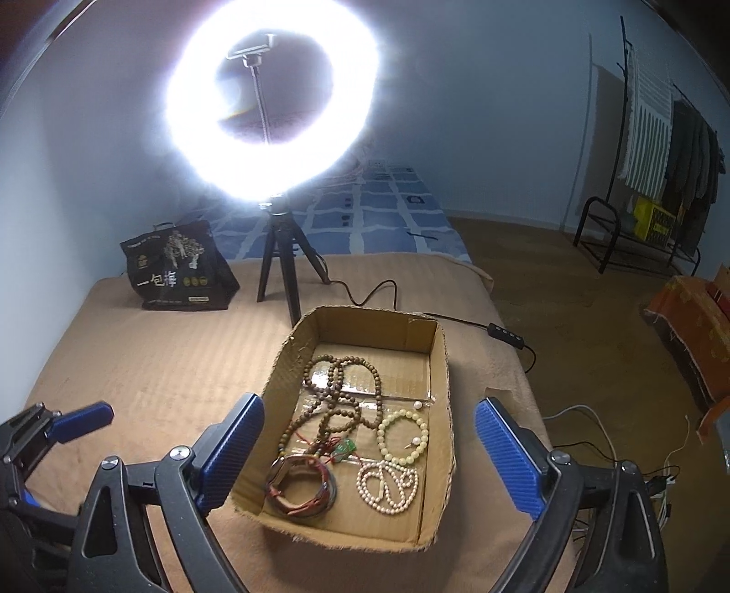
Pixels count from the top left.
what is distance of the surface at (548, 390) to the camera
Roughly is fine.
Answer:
70 centimeters
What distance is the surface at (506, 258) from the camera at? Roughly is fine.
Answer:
126 centimeters
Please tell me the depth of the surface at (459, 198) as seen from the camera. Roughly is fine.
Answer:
155 centimeters
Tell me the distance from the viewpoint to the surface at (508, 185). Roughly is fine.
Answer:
146 centimeters
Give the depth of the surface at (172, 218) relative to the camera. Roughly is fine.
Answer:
87 centimeters
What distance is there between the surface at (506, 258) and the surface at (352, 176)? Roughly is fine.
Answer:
83 centimeters
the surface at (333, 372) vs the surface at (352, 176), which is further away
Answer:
the surface at (352, 176)
